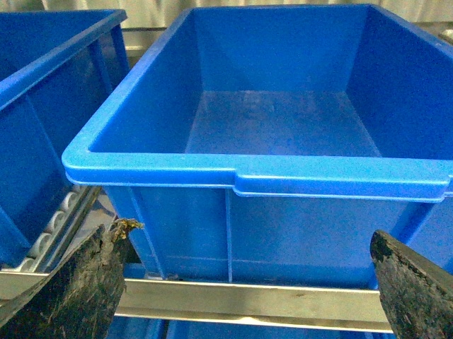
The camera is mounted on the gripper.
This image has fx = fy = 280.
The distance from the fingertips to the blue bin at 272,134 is 421 millimetres.
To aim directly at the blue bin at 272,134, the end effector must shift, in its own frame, down.
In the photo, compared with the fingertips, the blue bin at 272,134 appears higher.
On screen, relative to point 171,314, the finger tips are higher.
